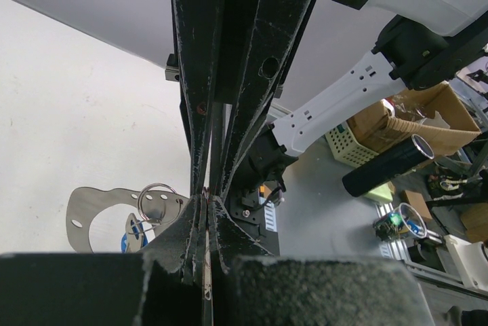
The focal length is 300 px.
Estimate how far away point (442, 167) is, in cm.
357.1
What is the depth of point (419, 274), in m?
0.755
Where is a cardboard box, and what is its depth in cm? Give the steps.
Position in the image: (411, 196)
Endpoints: (404, 190), (430, 214)
Apparent size = sqrt((430 - 404)^2 + (214 - 190)^2) = 35 px
Actual size ≈ 33.7 cm
Distance from the camera = focal length * actual size / apparent size = 300 * 33.7 / 35 = 288.9 cm
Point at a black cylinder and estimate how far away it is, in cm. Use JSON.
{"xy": [411, 152], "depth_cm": 68.1}
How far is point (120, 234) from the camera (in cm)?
44.2
